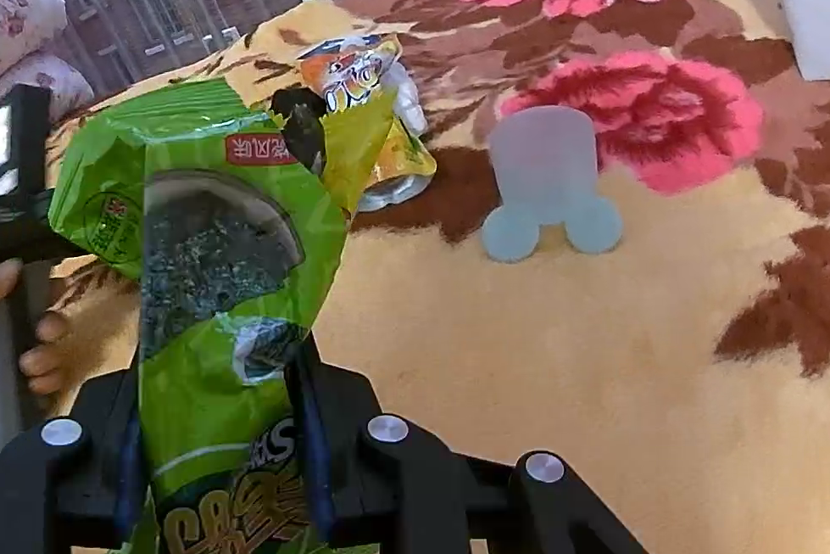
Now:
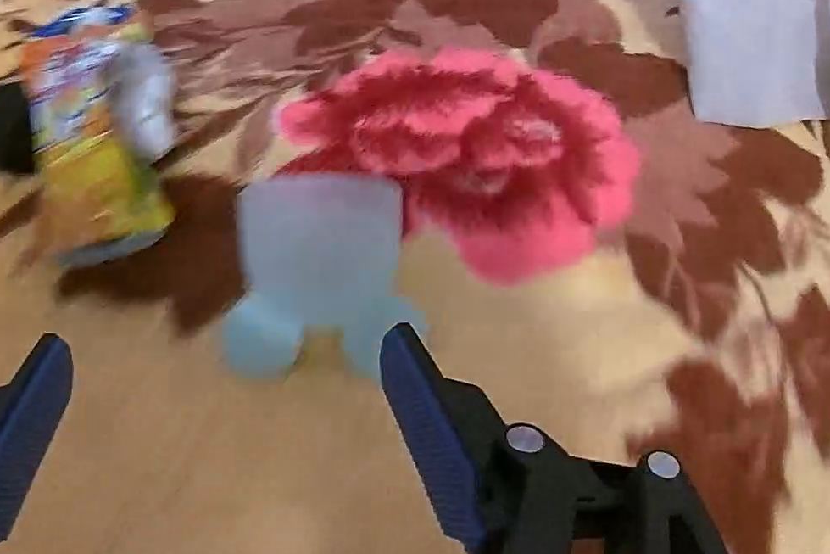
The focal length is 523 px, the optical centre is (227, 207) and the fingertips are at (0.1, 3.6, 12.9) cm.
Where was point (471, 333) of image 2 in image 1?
[652, 224]
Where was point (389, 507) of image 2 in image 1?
[615, 322]
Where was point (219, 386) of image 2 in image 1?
[484, 267]
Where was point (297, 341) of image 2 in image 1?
[535, 234]
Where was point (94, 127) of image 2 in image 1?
[377, 104]
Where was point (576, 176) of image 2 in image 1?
[714, 125]
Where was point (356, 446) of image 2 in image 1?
[585, 291]
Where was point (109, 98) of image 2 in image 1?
[382, 88]
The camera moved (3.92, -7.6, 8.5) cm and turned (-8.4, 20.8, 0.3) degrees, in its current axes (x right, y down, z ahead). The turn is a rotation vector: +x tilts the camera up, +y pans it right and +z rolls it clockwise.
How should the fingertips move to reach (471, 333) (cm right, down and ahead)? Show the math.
Same point in image 1: (652, 224)
Lens distortion: noticeable, but triangulation still works here
Without the rotation = (652, 224) rotated by (8.4, -20.8, -0.3) degrees = (401, 149)
Disparity in y = 149 - 333 = -184 px
Pixels from centre = 149 - 207 = -58 px
Depth = (focal length · move down - pixels from centre · move ahead) / disparity = (523 · (-7.6) - (-58) · 8.5) / (-184) = (-3974.8 - (-493)) / (-184) = -3481.8 / (-184) = 18.9 cm
Right of the camera ≈ 9.8 cm
Down from the camera ≈ 5.1 cm
From the fingertips = (right, down, depth) - fingertips = (9.8, 5.1, 18.9) - (0.1, 3.6, 12.9) = (9.7, 1.5, 6.0) cm
Would closing now pinch that exact spot? no
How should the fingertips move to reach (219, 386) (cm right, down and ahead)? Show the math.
Same point in image 1: (484, 267)
Lens distortion: noticeable, but triangulation still works here
Without the rotation = (484, 267) rotated by (8.4, -20.8, -0.3) degrees = (275, 186)
Disparity in y = 186 - 386 = -200 px
Pixels from centre = 186 - 207 = -21 px
Depth = (focal length · move down - pixels from centre · move ahead) / disparity = (523 · (-7.6) - (-21) · 8.5) / (-200) = (-3974.8 - (-178.5)) / (-200) = -3796.3 / (-200) = 19.0 cm
Right of the camera ≈ -0.3 cm
Down from the camera ≈ 6.8 cm
From the fingertips = (right, down, depth) - fingertips = (-0.3, 6.8, 19.0) - (0.1, 3.6, 12.9) = (-0.4, 3.2, 6.1) cm
Would closing now pinch that exact spot? no
